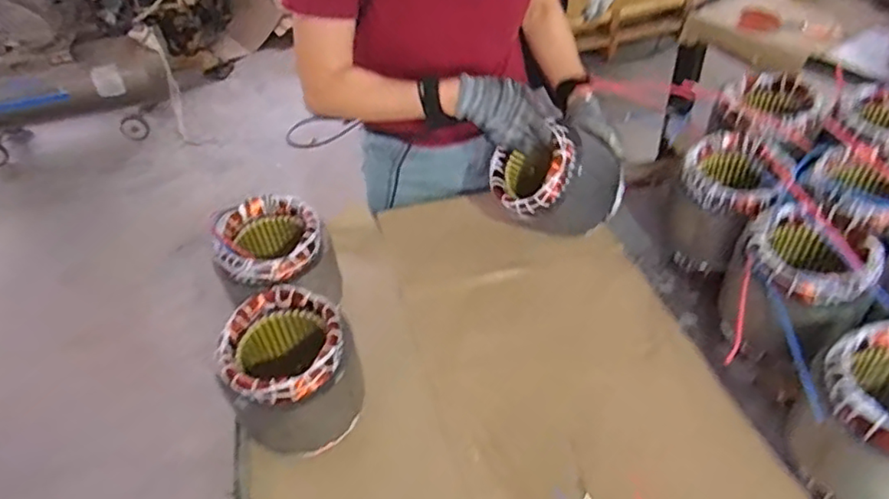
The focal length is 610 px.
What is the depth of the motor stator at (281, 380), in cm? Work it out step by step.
Edges: (289, 284), (289, 454)
Physical size ~ 20.4 cm
Size in the image = 454 - 284 = 170 px
Depth = focal length * physical size / size in the image = 610 * 20.4 / 170 = 73.2 cm
